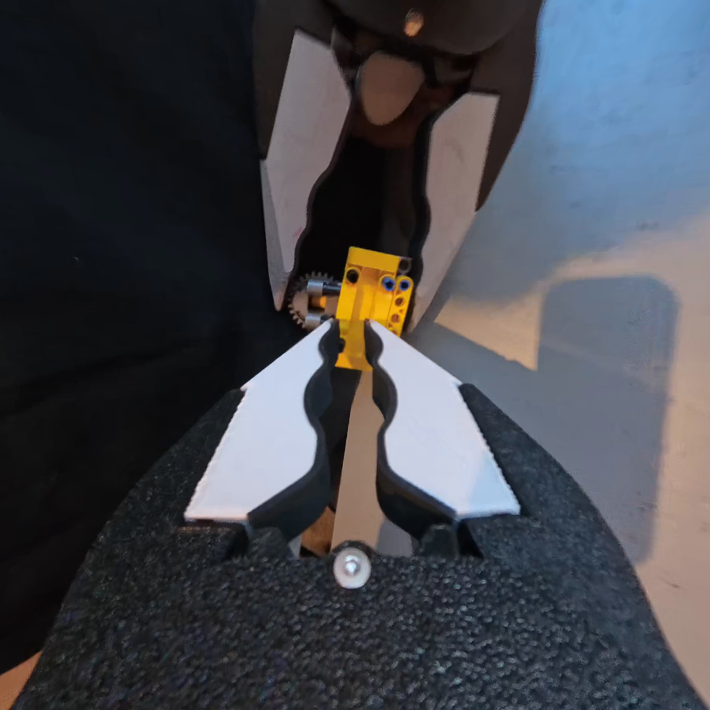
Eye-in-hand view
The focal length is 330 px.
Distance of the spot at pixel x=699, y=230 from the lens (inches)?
about 5.2 in
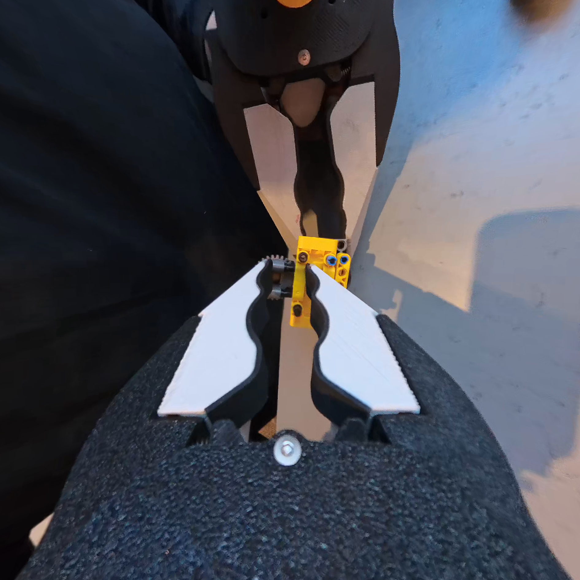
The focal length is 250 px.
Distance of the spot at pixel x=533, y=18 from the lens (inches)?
about 5.1 in
